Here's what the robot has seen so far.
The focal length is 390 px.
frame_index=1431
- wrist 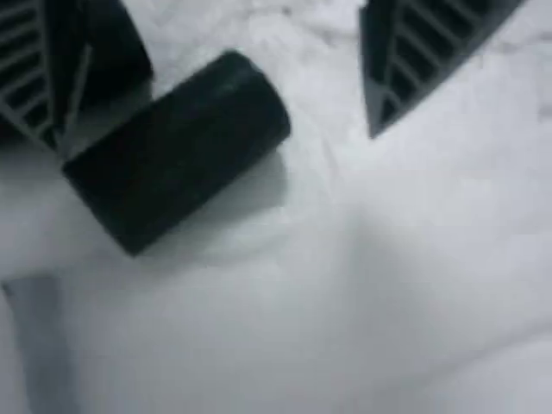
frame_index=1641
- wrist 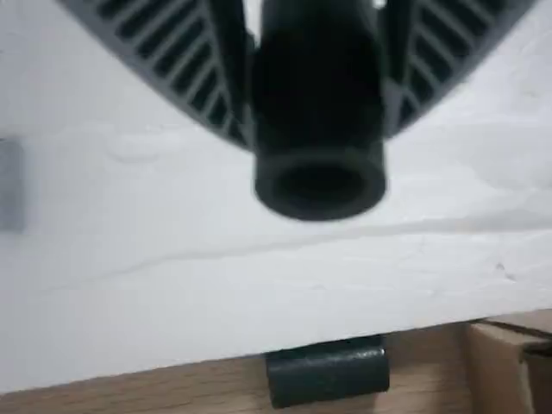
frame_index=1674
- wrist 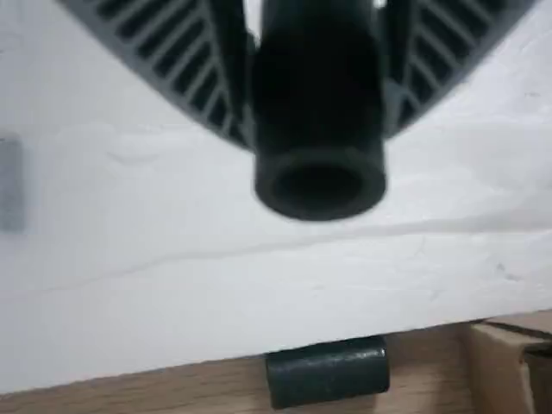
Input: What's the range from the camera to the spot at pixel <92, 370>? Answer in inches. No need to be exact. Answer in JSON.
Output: {"value_in": 11}
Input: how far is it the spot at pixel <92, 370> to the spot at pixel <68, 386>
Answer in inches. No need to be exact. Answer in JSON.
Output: {"value_in": 1}
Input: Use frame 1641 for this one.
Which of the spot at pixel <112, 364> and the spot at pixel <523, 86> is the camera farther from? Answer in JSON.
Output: {"value": "spot at pixel <112, 364>"}
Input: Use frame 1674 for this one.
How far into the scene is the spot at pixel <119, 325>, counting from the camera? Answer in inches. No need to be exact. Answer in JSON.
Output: {"value_in": 11}
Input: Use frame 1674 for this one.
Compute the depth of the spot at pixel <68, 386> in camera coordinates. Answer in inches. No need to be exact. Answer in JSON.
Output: {"value_in": 11}
